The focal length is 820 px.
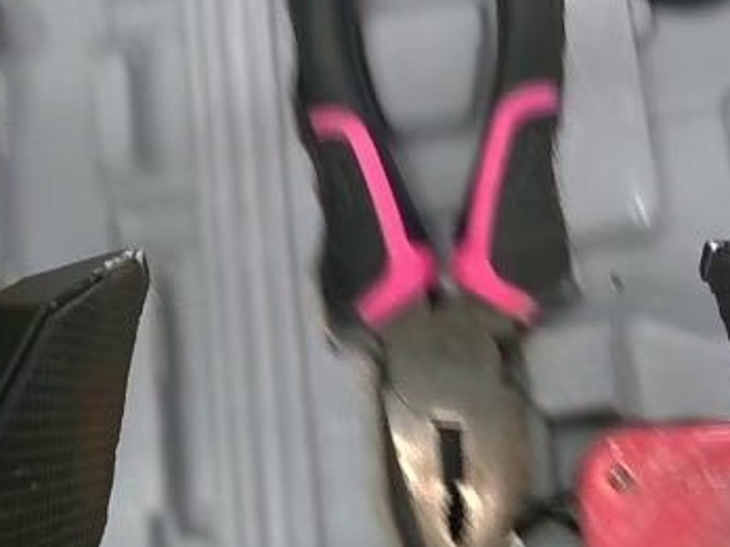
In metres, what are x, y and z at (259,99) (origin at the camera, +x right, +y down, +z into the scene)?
(-0.023, -0.039, 0.180)

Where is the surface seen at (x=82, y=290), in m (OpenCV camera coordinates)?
(-0.028, 0.002, 0.081)

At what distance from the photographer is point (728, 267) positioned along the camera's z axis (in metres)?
0.098

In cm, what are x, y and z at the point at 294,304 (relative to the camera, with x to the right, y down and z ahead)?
(-1.5, 0.6, 17.8)

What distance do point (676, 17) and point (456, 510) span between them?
0.358 ft

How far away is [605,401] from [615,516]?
2.2 cm

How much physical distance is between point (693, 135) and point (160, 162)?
11.5cm

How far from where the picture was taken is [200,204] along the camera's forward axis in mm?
181

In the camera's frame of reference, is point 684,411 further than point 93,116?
No

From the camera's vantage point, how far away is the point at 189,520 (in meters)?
0.176

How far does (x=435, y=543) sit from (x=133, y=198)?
9.9 cm

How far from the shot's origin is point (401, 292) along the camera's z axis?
0.166 m

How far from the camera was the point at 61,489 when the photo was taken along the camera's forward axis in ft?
0.243

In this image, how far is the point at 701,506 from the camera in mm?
153

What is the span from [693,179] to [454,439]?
7.0 centimetres

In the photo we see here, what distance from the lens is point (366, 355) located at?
17.4 cm

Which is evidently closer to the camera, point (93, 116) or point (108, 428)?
point (108, 428)

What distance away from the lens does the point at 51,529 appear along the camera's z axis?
7.2 cm

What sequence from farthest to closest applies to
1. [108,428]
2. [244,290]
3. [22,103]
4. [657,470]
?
[22,103] → [244,290] → [657,470] → [108,428]

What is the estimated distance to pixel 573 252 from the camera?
16.8cm

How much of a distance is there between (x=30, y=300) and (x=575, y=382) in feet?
0.390

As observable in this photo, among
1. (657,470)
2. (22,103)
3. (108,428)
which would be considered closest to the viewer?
(108,428)

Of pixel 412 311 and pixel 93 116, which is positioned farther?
pixel 93 116
